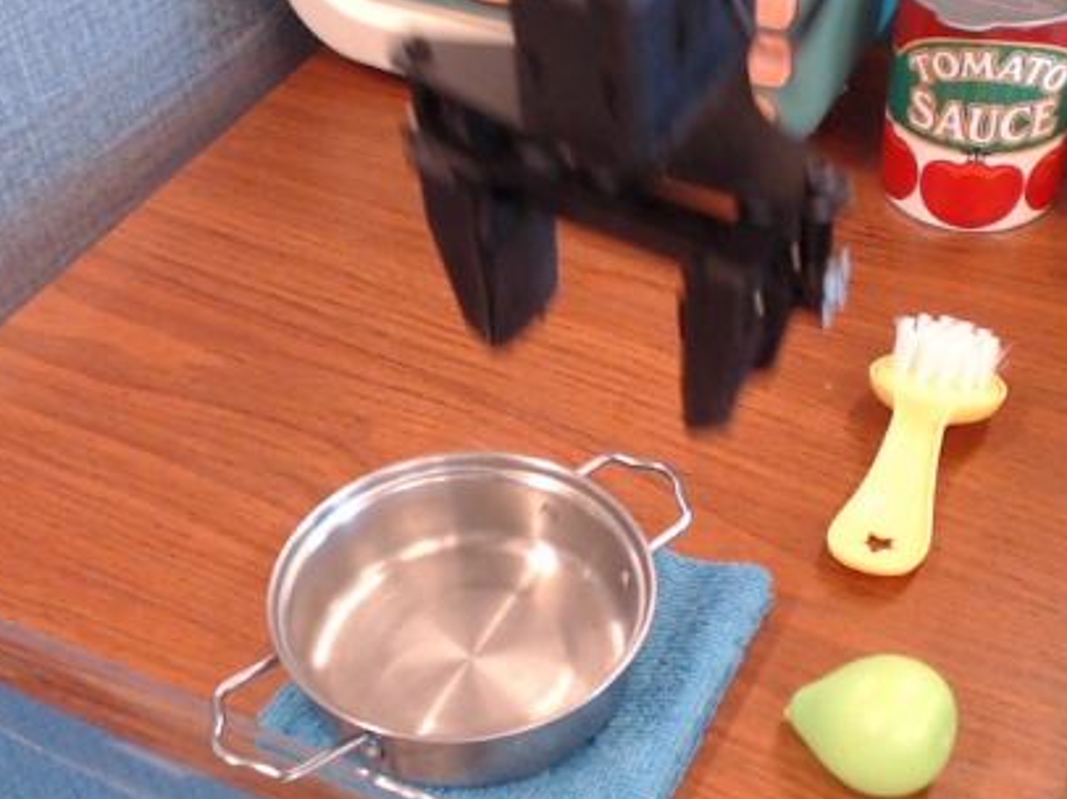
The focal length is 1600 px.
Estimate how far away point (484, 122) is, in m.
0.327
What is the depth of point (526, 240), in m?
0.352
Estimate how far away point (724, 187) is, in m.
0.292
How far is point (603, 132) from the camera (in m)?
0.296
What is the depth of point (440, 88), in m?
0.319
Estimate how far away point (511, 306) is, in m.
0.357
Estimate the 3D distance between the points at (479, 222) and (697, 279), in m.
0.055
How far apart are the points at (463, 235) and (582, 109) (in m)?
0.051
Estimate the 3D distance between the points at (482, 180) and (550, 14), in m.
0.051
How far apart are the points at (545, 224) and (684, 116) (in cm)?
6.0
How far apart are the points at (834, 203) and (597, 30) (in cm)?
5.2
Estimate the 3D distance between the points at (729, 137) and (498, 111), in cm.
4.6
